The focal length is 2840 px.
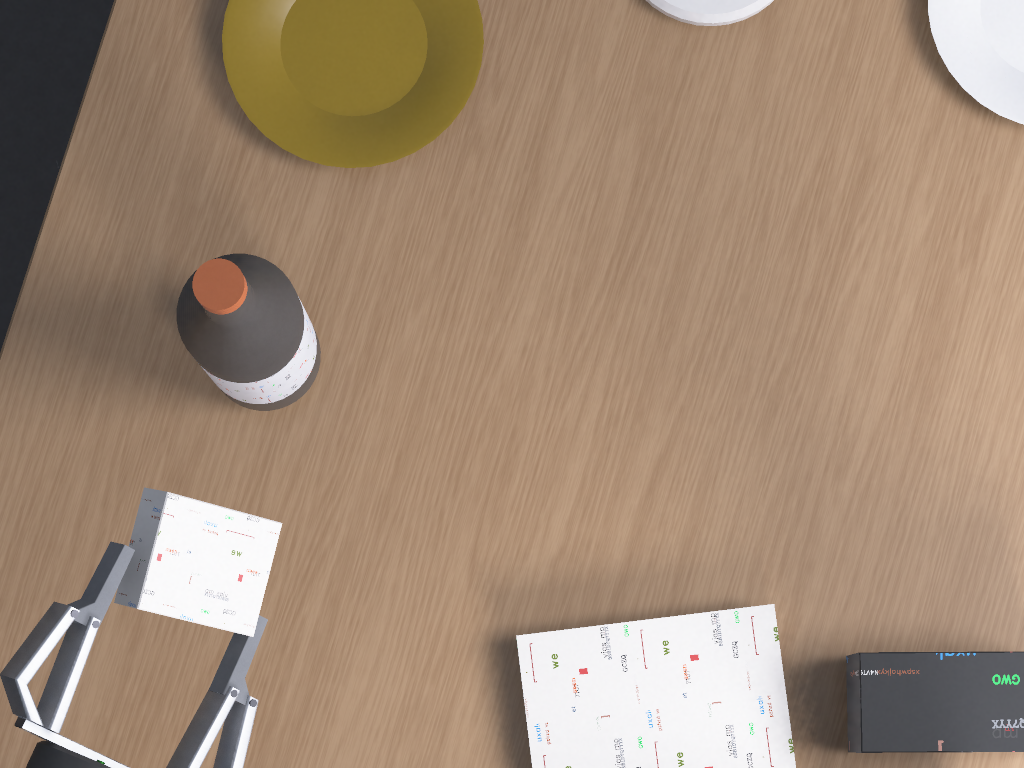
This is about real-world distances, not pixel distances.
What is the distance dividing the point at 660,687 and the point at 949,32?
489 mm

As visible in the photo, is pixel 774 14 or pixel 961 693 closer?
pixel 961 693

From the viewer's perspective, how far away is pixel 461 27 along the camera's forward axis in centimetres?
194.7

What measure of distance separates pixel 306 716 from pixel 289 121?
0.403m

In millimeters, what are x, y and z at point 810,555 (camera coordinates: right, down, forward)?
(201, 115, 1914)

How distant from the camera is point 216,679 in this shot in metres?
1.680

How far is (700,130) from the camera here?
76.80 inches

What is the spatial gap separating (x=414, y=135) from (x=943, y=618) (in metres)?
0.484

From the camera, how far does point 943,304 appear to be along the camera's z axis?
6.348 feet

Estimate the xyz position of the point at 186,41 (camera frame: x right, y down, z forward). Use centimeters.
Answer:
(-22.4, -23.6, 195.9)

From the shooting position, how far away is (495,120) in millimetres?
1952

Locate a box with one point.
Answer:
(198, 562)

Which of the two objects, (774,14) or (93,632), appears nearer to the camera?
(93,632)

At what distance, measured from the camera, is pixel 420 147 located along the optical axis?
193.3 cm

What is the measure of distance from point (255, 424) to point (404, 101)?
24.4 centimetres

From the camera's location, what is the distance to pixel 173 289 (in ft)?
6.357

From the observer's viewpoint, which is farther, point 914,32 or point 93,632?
point 914,32

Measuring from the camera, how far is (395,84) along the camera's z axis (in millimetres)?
1951
